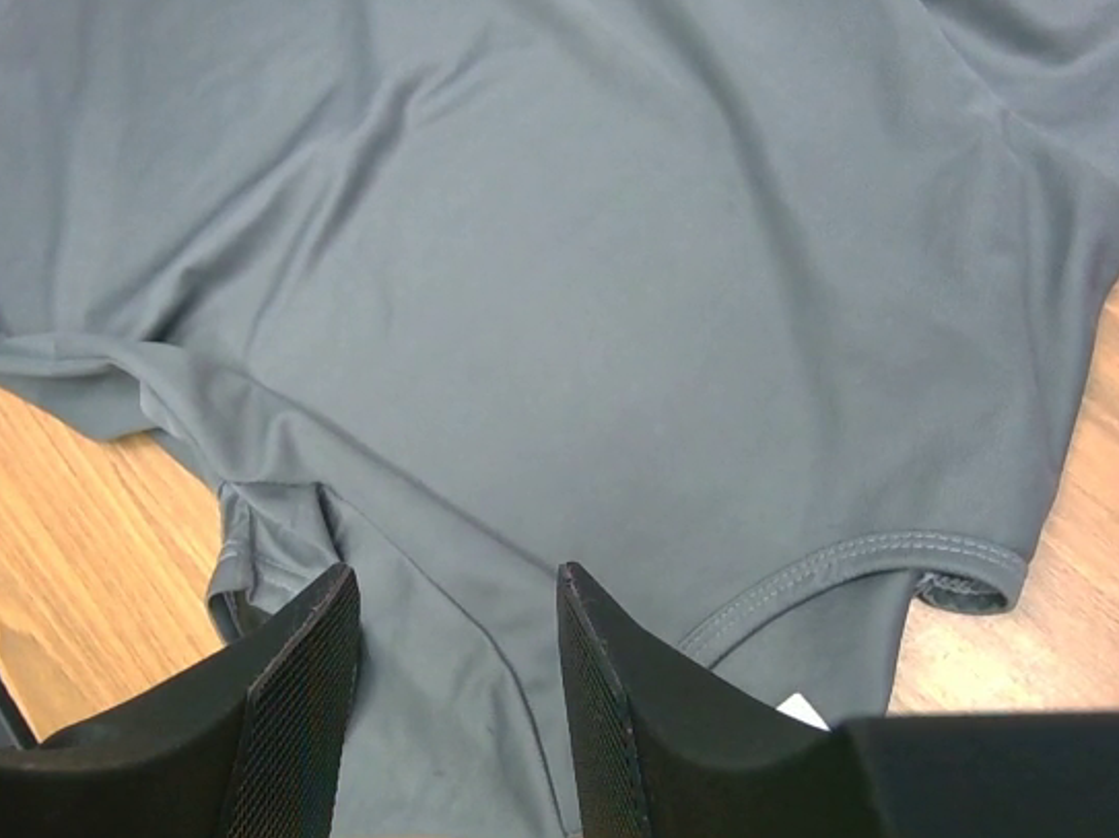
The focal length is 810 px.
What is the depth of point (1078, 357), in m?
0.246
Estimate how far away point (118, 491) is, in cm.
36.6
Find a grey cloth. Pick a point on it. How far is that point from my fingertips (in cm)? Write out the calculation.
Where the fingertips would meet: at (452, 582), depth ~ 14.9 cm
Grey cloth: at (693, 287), depth ~ 28.7 cm
Forward = object depth - fingertip depth = 28.7 - 14.9 = 13.8 cm
Right of the fingertips ~ 8.0 cm
Down from the fingertips ~ -8.7 cm
Distance = sqrt(forward**2 + right**2 + down**2) = sqrt(13.8**2 + 8.0**2 + (-8.7)**2) = 18.2 cm
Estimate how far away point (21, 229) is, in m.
0.407
